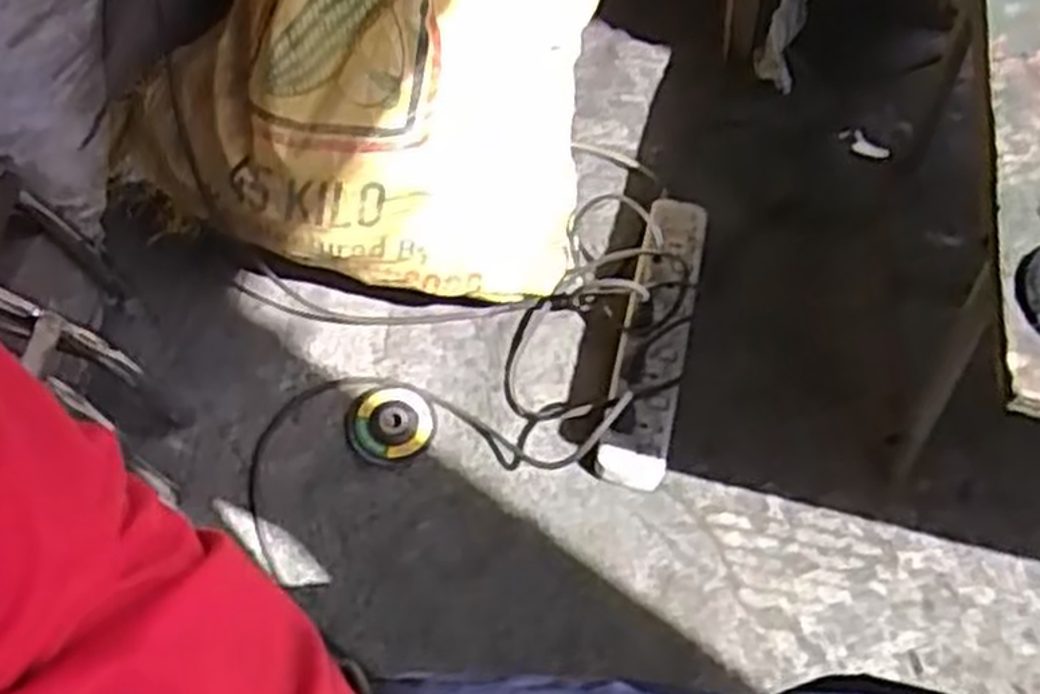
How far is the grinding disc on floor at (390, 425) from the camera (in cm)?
102.5
